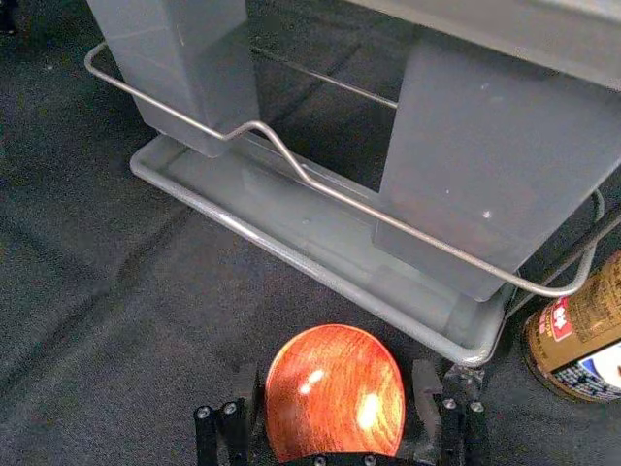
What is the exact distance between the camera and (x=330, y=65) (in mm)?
324

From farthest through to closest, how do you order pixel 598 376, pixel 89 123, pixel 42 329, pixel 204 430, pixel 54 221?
pixel 89 123
pixel 54 221
pixel 42 329
pixel 598 376
pixel 204 430

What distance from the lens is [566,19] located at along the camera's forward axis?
68mm

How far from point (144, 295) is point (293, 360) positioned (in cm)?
9.7

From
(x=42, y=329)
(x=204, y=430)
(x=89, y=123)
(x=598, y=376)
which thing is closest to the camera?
(x=204, y=430)

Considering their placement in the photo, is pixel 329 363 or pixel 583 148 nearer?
pixel 583 148

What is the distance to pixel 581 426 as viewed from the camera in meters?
0.178

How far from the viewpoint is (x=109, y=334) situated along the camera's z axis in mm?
201

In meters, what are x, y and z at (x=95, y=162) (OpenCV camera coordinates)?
(-0.146, -0.049, 0.258)

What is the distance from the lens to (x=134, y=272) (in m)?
0.218

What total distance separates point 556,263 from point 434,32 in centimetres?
11.0

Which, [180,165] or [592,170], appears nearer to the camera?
[592,170]

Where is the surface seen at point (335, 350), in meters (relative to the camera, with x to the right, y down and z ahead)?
(0.011, 0.052, 0.171)

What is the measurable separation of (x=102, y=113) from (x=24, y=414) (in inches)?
8.03

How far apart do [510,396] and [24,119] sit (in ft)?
1.183

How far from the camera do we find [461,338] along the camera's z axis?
0.186 m

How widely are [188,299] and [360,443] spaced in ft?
0.373

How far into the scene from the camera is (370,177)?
26.6 centimetres

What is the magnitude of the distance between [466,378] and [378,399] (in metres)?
0.051

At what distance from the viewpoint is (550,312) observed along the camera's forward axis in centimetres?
17.2

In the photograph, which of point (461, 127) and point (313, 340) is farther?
point (313, 340)

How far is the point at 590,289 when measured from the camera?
0.480 feet

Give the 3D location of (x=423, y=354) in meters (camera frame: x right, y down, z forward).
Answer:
(0.058, 0.062, 0.195)
